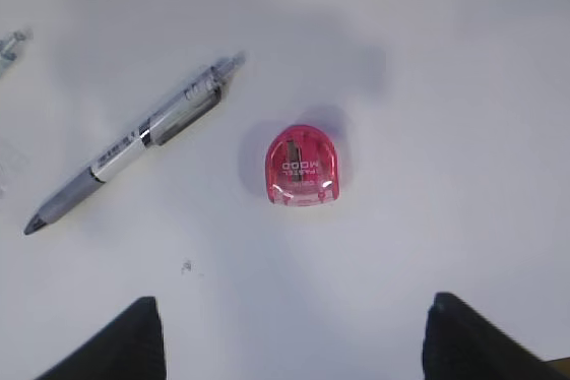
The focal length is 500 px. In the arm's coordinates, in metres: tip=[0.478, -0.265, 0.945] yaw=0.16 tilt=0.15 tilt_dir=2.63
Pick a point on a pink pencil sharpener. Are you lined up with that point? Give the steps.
Pink pencil sharpener: at (301, 167)
Going straight down, the gripper lands at: (317, 170)
Offset right in the picture ≈ -0.008 m
Offset up in the picture ≈ 0.001 m
Picture right, in the arm's axes = (cos(yaw), sin(yaw)) = (cos(0.16), sin(0.16)) = (0.987, 0.159)
Picture up, in the arm's axes = (-sin(yaw), cos(yaw)) = (-0.159, 0.987)
Move = offset right × picture right + offset up × picture up = -0.008 × (0.987, 0.159) + 0.001 × (-0.159, 0.987) = (-0.008, 0.000) m
Target = tip + move = (0.478, -0.265) + (-0.008, 0.000) = (0.470, -0.265) m
Length of the move = √((-0.008)² + 0.000²) = 0.008 m
Lined up (within 0.02 m)? 0.008 < 0.02, so yes
